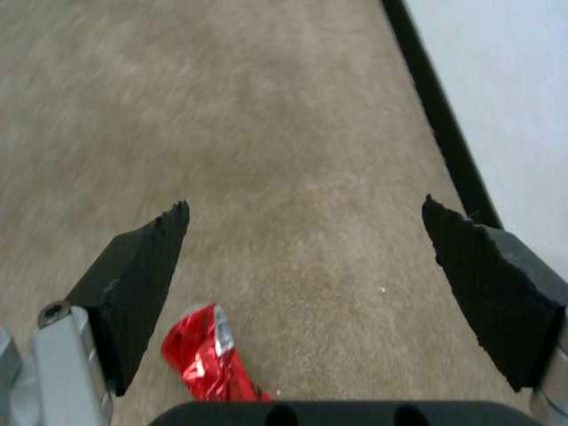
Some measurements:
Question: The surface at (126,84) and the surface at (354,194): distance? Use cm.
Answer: 33.4

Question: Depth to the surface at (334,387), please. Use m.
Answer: 0.335

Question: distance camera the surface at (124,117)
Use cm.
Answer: 32.7

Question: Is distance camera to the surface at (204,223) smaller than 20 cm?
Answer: no

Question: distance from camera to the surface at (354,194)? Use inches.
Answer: 17.9

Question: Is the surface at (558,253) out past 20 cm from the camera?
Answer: yes

